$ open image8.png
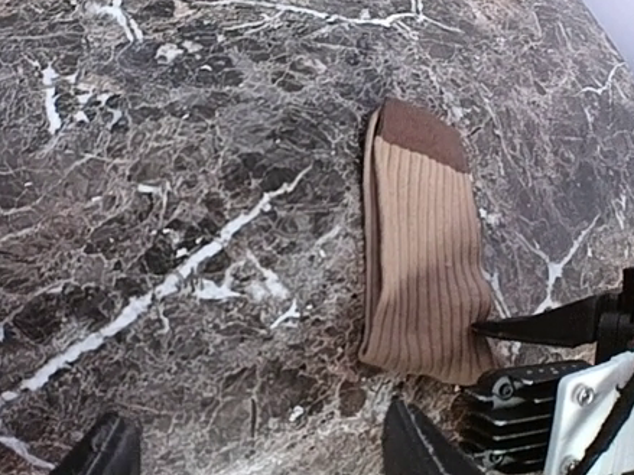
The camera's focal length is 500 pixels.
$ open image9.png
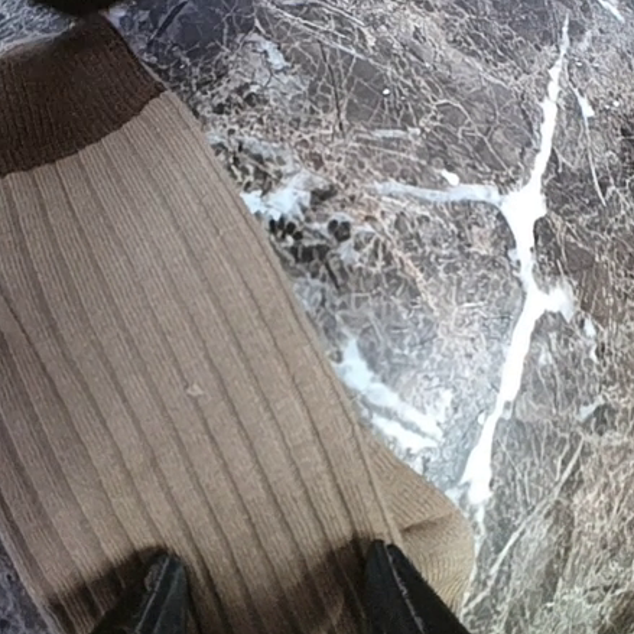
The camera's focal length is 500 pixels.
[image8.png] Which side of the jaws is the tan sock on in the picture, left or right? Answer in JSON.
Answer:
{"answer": "right"}
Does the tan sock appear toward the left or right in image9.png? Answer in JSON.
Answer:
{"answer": "left"}
